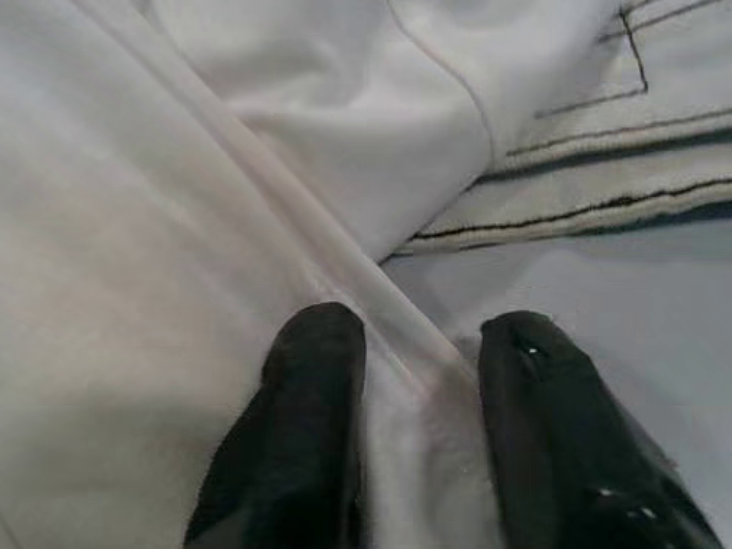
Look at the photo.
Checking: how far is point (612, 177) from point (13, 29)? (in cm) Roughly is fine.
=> about 11cm
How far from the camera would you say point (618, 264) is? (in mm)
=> about 114mm
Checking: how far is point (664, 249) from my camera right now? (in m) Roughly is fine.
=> about 0.11m
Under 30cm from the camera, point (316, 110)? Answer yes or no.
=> yes
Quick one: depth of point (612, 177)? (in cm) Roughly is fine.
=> about 11cm
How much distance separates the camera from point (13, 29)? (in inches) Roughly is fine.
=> about 4in
